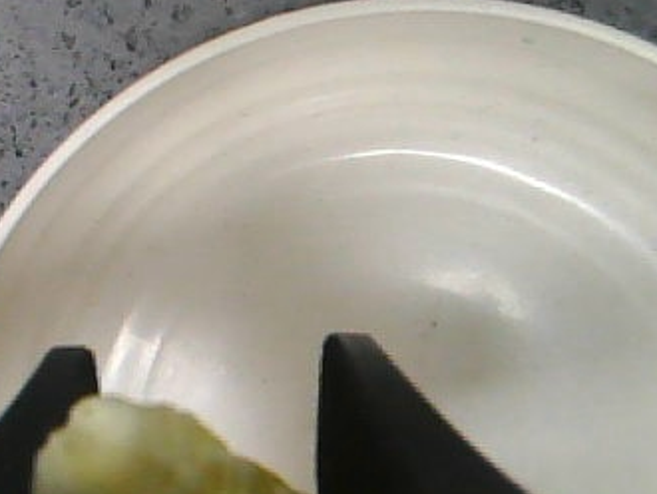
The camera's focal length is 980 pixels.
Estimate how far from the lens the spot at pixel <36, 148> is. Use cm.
21.7
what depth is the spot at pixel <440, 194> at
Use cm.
22.2
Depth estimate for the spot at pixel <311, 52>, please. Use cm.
21.0
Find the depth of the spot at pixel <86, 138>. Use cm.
20.0
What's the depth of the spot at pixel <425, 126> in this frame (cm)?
21.9
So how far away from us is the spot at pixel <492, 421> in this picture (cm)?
22.5
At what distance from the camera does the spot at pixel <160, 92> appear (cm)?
20.4
